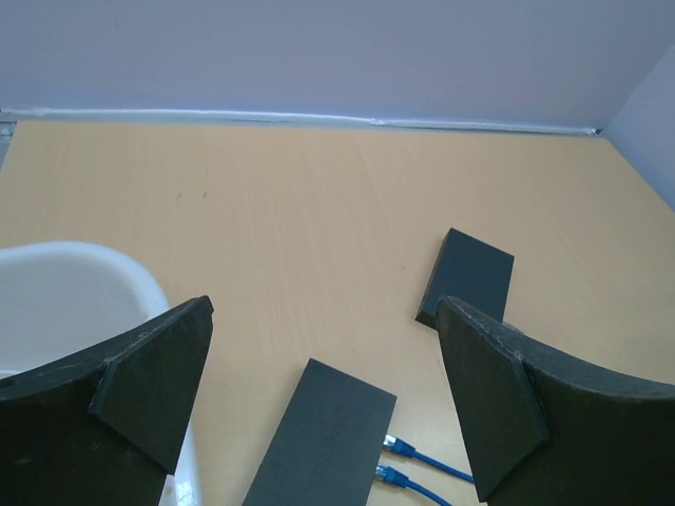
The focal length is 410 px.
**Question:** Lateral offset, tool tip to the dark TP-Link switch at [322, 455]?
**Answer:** Left by 1.1 cm.

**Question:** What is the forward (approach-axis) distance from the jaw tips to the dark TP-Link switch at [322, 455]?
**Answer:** 1.4 cm.

